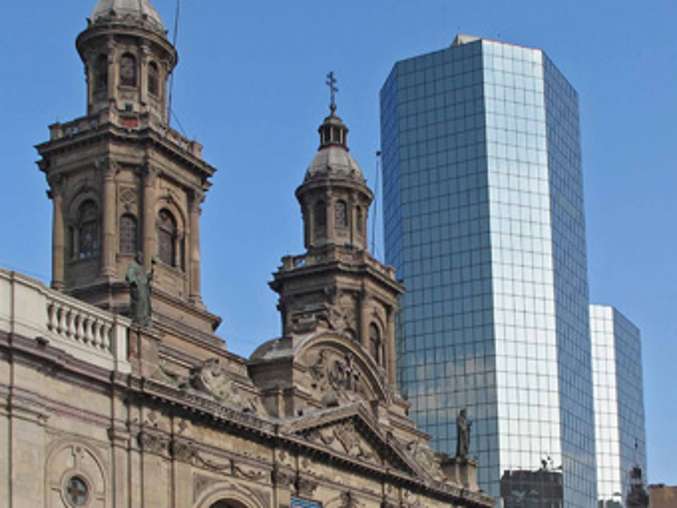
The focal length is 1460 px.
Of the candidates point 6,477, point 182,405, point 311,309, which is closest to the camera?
point 6,477

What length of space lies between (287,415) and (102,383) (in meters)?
14.6

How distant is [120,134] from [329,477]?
56.0 ft

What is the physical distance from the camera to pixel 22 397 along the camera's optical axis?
44.0 m

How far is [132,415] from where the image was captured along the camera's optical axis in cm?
4974

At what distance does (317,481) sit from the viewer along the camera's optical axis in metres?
61.6

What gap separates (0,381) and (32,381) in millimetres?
1591

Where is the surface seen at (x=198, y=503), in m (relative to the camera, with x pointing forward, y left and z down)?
(53.24, 5.11, 9.07)

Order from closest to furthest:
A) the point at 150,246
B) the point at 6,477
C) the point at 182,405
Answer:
the point at 6,477 < the point at 182,405 < the point at 150,246

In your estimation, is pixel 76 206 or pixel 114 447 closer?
pixel 114 447

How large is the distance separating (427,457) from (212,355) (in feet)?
60.7

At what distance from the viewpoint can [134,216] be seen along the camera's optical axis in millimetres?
62778

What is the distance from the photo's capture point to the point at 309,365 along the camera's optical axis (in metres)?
64.8

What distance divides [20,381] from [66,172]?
21.0 meters

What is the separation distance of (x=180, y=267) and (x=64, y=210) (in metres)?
5.48

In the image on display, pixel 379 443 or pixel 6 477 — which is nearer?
pixel 6 477

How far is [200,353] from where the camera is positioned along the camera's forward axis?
199ft

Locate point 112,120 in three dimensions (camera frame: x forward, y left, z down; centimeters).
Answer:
(6253, 948, -559)

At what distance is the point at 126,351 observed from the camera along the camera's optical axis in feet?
165

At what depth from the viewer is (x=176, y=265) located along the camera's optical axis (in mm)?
64076

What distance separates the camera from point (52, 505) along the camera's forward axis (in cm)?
4510

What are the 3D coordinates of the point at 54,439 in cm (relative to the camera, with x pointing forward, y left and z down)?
(4573, 880, 576)
